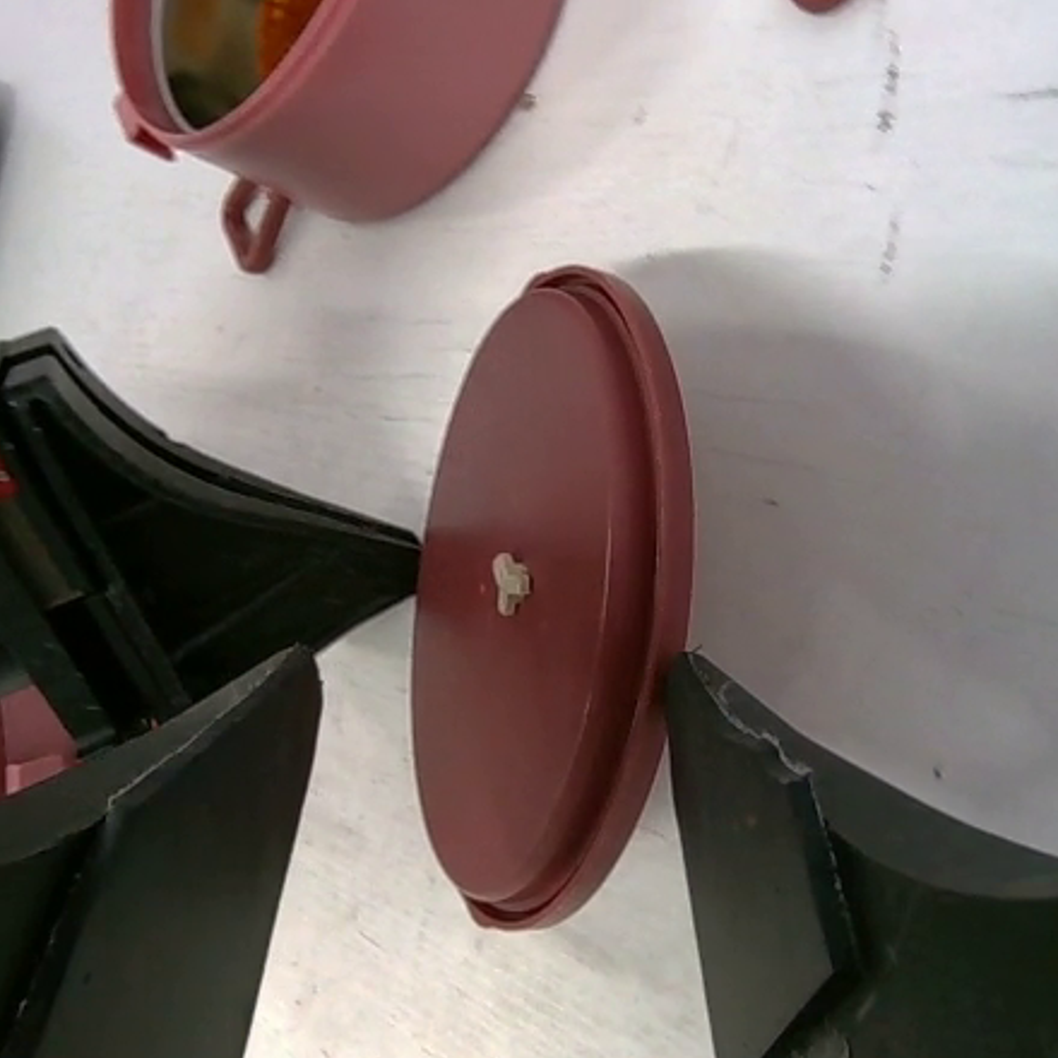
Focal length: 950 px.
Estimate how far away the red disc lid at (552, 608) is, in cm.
19.5
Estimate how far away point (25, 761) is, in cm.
32.7
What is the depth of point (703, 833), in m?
0.120
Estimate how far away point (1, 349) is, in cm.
23.3
